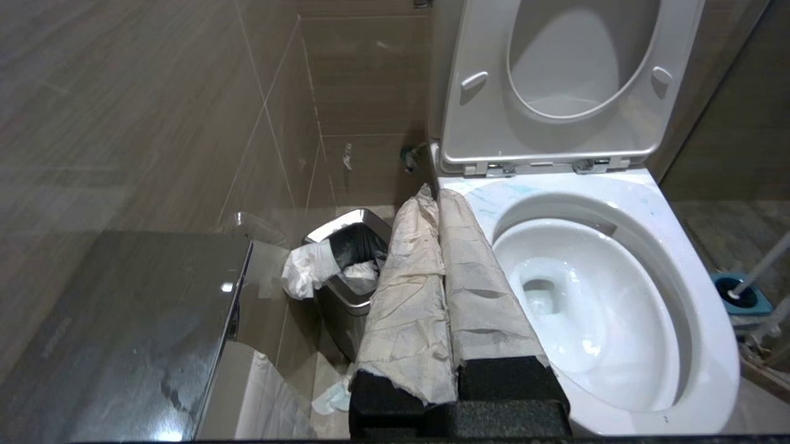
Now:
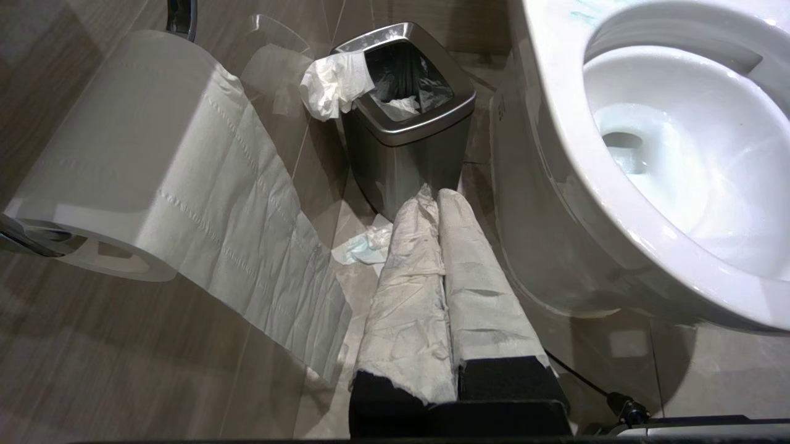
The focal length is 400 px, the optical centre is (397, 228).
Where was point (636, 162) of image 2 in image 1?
[552, 302]
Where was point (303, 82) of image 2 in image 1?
[284, 275]
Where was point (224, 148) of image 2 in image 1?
[257, 400]
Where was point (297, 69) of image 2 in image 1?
[277, 262]
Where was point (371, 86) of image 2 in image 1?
[338, 269]
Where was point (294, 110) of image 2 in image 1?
[276, 294]
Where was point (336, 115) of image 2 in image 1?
[310, 294]
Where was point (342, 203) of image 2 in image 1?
[318, 355]
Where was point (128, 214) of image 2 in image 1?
out of view
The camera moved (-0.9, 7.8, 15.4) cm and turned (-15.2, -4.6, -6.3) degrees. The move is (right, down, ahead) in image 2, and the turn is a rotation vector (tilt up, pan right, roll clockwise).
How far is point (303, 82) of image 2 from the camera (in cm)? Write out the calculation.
In image 1: (284, 275)
Lens distortion: small
With the camera's turn undone = (284, 275) rotated by (15.2, 4.6, 6.3) degrees = (319, 158)
Shift in y = 158 - 82 = 76 px
Pixels from centre = 158 - 228 = -70 px
Depth = (focal length * move down - pixels from centre * move ahead) / shift = (400 * 7.8 - (-70) * 15.4) / 76 = (3120 - (-1078)) / 76 = 4198 / 76 = 55.2 cm
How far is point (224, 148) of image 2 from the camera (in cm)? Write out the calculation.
In image 1: (257, 400)
Lens distortion: small
With the camera's turn undone = (257, 400) rotated by (15.2, 4.6, 6.3) degrees = (290, 269)
Shift in y = 269 - 148 = 121 px
Pixels from centre = 269 - 228 = 41 px
Depth = (focal length * move down - pixels from centre * move ahead) / shift = (400 * 7.8 - 41 * 15.4) / 121 = (3120 - 631.4) / 121 = 2488.6 / 121 = 20.6 cm
